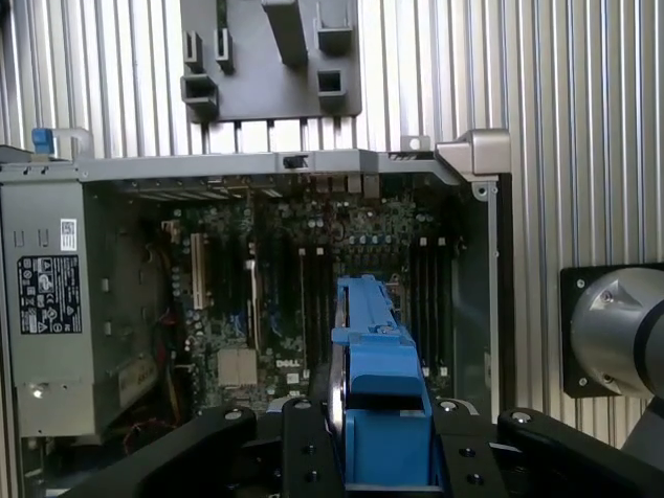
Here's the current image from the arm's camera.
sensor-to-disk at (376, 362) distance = 10.5 cm.
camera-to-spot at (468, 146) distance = 32.1 cm.
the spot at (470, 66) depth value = 48.4 cm.
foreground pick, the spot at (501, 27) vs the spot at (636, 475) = The spot at (636, 475).
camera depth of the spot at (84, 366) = 33.4 cm.
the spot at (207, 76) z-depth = 44.8 cm.
